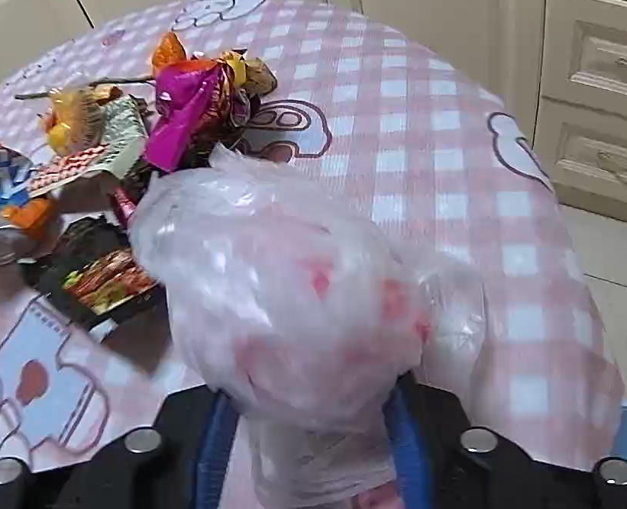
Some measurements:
How far is the surface at (49,78) away from the surface at (83,123), in centimeters?
Answer:
16.9
The surface at (403,226) or the surface at (607,244), which one's closer?
Answer:
surface at (403,226)
If you measured straight from the surface at (460,146) to the surface at (403,226) with a ruler, what would you get, in centimeters?
Answer:
4.6
Distance of the surface at (21,261) from the lens, in centimeters?
Answer:
19.7
Checking: how far is the surface at (460,146) from my camera right now, in centimeters?
Answer:
18.5
